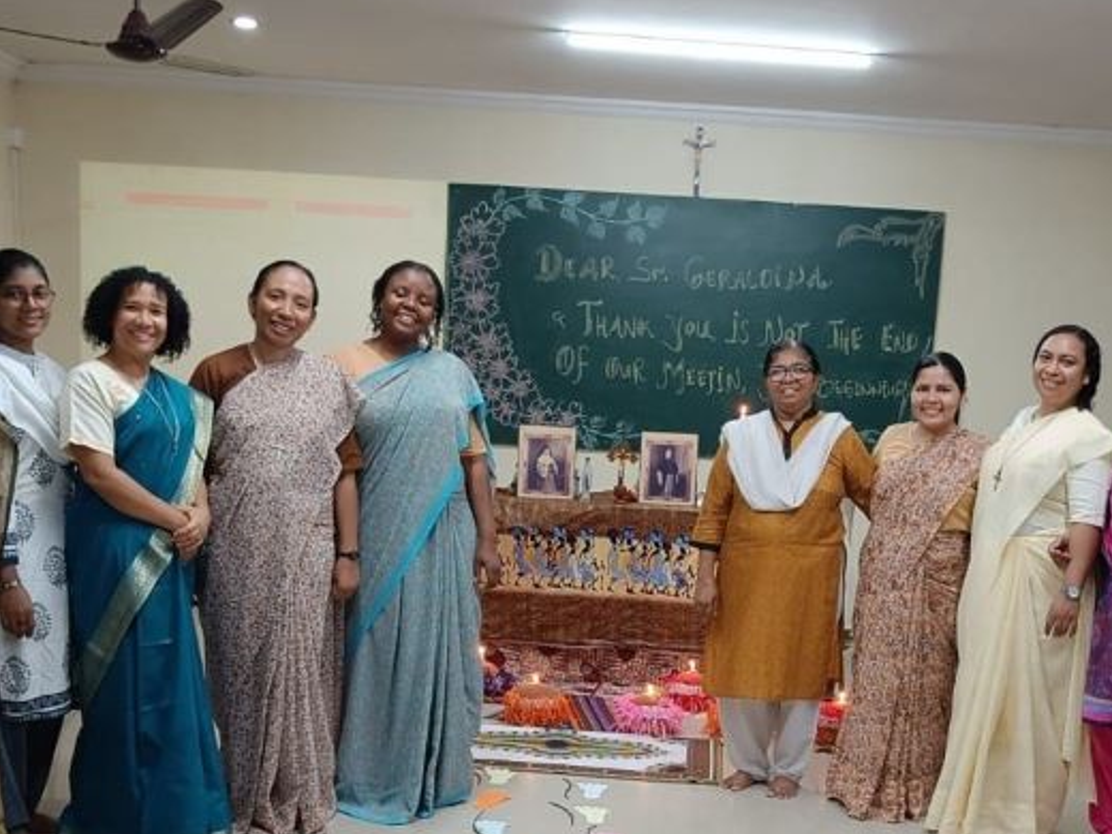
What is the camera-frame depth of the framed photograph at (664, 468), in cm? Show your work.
Opposite edges: (668, 431), (668, 505)
Physical size across the line of sight ≈ 29.5 cm
Apparent size = 505 - 431 = 74 px
Focal length ≈ 1200 px
Distance = focal length · physical size / apparent size = 1200 · 29.5 / 74 = 478.4 cm
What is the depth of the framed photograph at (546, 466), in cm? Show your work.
Opposite edges: (546, 425), (546, 497)
Physical size across the line of sight ≈ 29.0 cm
Apparent size = 497 - 425 = 72 px
Distance = focal length · physical size / apparent size = 1200 · 29.0 / 72 = 483.3 cm
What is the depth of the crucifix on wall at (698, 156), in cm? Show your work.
Opposite edges: (693, 126), (702, 196)
Physical size across the line of sight ≈ 35.7 cm
Apparent size = √((702 - 693)² + (196 - 126)²) = 71 px
Distance = focal length · physical size / apparent size = 1200 · 35.7 / 71 = 603.4 cm
